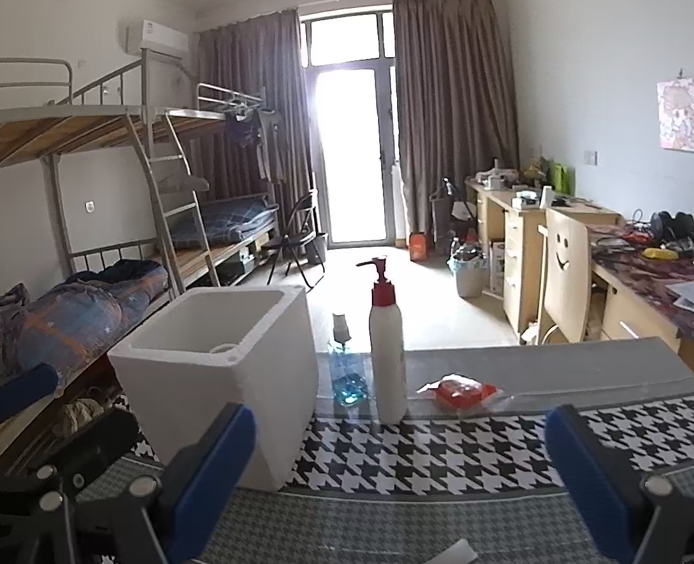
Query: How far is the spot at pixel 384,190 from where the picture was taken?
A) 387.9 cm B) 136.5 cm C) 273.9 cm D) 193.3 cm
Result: A) 387.9 cm
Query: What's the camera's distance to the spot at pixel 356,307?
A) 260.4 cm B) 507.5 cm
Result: A) 260.4 cm
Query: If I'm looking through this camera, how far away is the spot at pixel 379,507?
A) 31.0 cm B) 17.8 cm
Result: A) 31.0 cm
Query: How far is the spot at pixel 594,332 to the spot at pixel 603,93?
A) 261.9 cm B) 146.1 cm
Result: B) 146.1 cm
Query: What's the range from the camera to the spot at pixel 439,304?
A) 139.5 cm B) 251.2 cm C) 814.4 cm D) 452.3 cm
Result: B) 251.2 cm
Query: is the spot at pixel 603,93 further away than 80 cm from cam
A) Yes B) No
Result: A) Yes
